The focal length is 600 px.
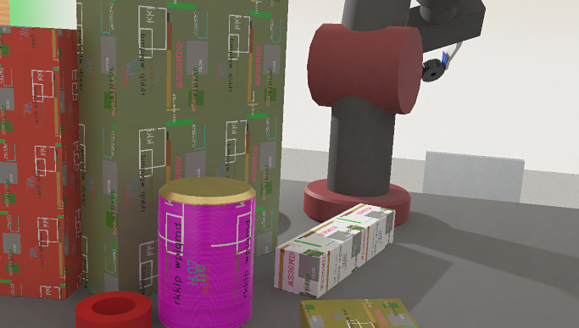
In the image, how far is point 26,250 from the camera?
0.51 m

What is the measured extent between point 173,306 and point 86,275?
11.8 centimetres

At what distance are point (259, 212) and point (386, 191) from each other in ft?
0.73

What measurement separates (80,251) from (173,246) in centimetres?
13.5

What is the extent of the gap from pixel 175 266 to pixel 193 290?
0.073ft

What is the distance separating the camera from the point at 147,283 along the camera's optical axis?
523 mm

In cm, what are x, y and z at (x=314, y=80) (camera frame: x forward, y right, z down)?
(75.2, 3.1, -10.4)

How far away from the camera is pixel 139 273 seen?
0.51 meters

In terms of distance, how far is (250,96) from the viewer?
0.58 metres

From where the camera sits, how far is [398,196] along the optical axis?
774 mm

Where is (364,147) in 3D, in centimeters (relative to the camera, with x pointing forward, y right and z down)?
(74.8, 9.3, -2.0)

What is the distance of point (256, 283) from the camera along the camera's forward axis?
56.3 centimetres

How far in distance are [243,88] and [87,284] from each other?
0.23 m

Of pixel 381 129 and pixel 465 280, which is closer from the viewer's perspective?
pixel 465 280

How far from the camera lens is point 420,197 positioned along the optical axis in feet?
3.00

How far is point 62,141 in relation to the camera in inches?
19.20

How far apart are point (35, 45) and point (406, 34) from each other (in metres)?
0.41

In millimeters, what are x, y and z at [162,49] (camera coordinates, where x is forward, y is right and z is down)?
(495, -103, -93)

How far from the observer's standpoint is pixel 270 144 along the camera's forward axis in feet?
2.03
